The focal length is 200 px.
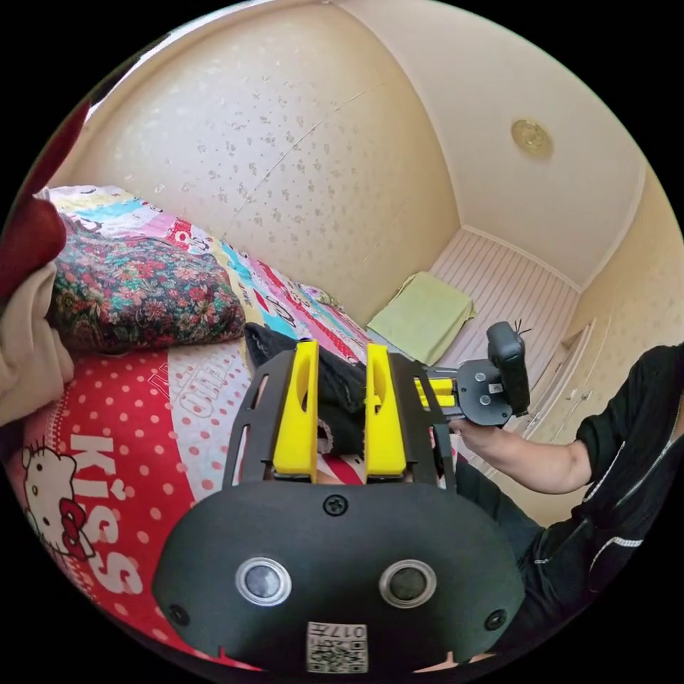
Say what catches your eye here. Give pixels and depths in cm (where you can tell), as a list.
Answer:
- green cloth [422, 316]: 266.2 cm
- pants [335, 381]
- floral pillow [142, 288]

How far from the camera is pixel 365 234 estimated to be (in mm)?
2063

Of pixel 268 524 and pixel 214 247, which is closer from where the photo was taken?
pixel 268 524

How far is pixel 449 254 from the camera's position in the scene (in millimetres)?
3086

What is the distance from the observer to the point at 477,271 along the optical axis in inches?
112.43

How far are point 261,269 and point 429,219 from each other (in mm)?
2561

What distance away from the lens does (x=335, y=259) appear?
2.060 m

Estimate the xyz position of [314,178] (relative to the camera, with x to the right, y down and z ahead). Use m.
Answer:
(-0.277, -1.505, 1.360)

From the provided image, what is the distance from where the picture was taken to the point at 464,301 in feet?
8.202

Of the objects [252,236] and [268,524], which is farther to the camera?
[252,236]

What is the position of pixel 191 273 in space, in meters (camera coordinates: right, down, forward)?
(-0.275, -0.138, 0.280)

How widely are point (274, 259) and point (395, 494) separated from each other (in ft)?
6.396

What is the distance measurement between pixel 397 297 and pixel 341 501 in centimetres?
308.6

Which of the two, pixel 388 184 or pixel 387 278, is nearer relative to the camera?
pixel 388 184

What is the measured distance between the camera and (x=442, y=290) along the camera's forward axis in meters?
2.671

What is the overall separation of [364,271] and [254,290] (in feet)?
6.222

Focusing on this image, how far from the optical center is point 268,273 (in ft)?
4.787

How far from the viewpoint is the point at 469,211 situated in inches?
100.80
